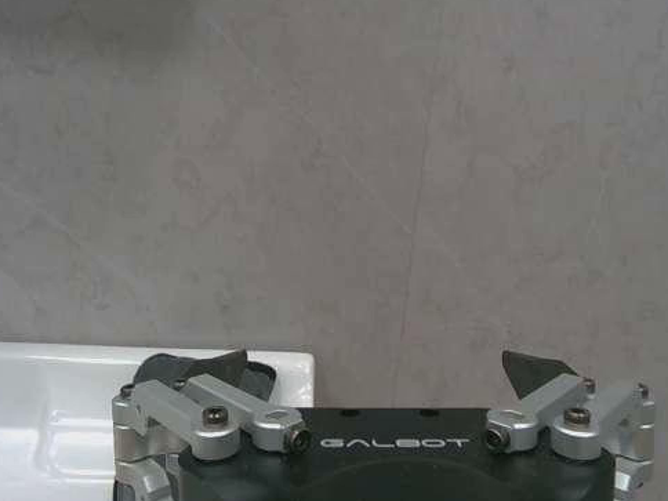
Along the viewing direction, how far away is the towel @ (159, 367)? In cm, please. Round it. Number only.
=> 43
At what distance from the camera does point (307, 293) appear? In cm, please. Round it. Number only.
=> 47
What's the z-distance of point (90, 291) from the camera? In cm, please. Round it. Number only.
=> 46
So how far away from us is point (254, 202) in this picture? In cm, please. Round it. Number only.
=> 44
Based on this photo, what's the distance between point (254, 202) and the towel @ (159, 367)? In cm, please. Round it. Number only.
=> 15
What depth would a depth sensor at the camera report for point (138, 43)? In cm, please. Round it. Number only.
=> 40
